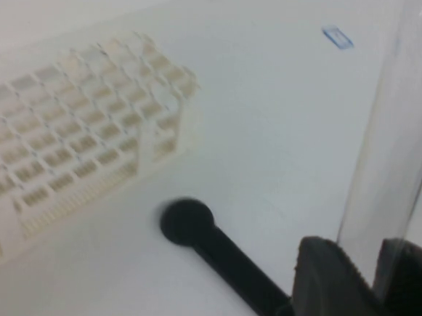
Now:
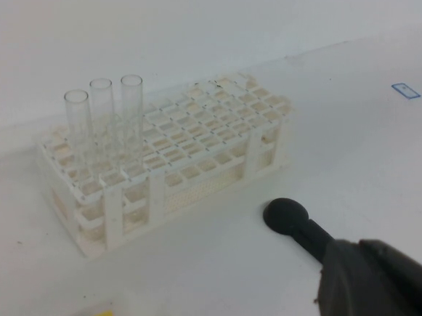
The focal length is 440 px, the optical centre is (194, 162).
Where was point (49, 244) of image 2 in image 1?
out of view
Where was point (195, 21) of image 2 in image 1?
[140, 0]
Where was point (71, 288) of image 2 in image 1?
out of view
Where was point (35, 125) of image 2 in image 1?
out of view
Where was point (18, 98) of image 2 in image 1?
out of view
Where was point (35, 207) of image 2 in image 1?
out of view
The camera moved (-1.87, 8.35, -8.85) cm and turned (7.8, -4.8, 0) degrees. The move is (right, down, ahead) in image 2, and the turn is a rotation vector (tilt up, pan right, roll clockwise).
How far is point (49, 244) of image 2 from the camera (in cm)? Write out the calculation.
Same point in image 1: out of view, so can't triangulate
Depth by eye ≈ 42.6 cm
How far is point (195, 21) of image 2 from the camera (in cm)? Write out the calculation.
Same point in image 1: (140, 0)
Lens distortion: small
Corrected for the turn = (140, 0) rotated by (-7.8, 4.8, 0) degrees = (179, 66)
Parallax in y = 66 - 21 = 45 px
Pixels from centre = 66 - 162 = -96 px
Depth = (focal length × move down - pixels from centre × move ahead) / parallax = (440 × 8.35 - (-96) × (-8.85)) / 45 = (3674 - 849.6) / 45 = 2824.4 / 45 = 62.8 cm
